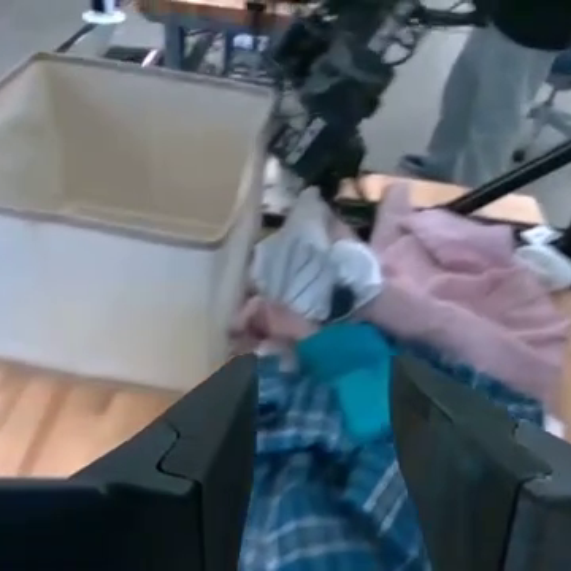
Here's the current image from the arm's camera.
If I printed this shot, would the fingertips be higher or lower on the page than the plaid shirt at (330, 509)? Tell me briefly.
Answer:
The fingertips are higher in the shot.
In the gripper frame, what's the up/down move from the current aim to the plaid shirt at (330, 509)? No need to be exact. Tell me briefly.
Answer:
Just 23 cm down.
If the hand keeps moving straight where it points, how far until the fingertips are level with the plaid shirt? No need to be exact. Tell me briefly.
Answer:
Close to 20 cm.
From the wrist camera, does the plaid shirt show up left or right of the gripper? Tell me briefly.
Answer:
Confirmed: right.
